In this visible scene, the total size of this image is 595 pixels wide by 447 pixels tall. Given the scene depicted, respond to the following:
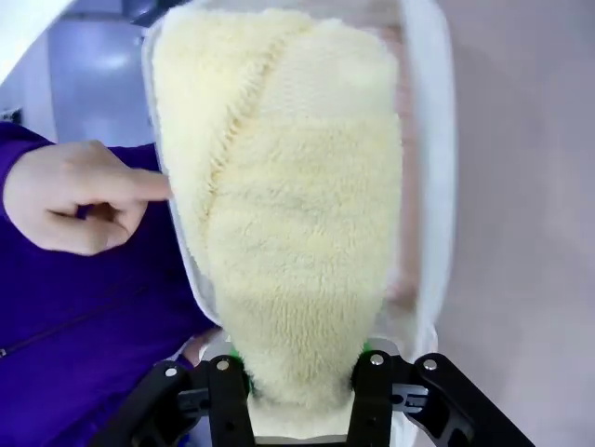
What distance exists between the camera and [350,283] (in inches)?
3.89

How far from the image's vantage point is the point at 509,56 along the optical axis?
0.705 ft

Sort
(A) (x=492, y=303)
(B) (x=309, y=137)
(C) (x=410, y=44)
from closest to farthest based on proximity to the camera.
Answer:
(B) (x=309, y=137)
(C) (x=410, y=44)
(A) (x=492, y=303)

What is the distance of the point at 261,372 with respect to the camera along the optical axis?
0.101 metres

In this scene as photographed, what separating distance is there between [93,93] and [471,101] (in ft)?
7.021

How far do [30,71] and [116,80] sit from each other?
1395 mm

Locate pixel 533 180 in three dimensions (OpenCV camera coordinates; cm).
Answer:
(20.4, -4.2, 23.9)

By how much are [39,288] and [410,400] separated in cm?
39.0

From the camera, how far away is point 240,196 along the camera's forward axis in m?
0.093

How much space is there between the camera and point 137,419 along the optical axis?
0.253 feet

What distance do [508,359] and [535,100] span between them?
0.262 m

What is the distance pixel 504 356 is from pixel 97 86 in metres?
2.215

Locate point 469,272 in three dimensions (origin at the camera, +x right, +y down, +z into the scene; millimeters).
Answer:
(167, 42, 294)

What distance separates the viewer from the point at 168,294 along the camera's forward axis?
459mm

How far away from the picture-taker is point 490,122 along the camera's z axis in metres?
0.244

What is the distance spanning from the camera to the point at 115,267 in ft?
1.291

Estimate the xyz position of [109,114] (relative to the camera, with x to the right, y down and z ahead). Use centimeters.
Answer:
(-109.8, -67.3, 168.9)

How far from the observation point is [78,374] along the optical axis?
1.062 ft

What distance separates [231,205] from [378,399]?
70mm

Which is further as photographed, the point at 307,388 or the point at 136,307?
the point at 136,307

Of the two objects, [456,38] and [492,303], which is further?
[492,303]

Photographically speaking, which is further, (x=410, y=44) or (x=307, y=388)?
(x=410, y=44)

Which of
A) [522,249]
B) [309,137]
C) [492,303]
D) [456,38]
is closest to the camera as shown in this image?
[309,137]
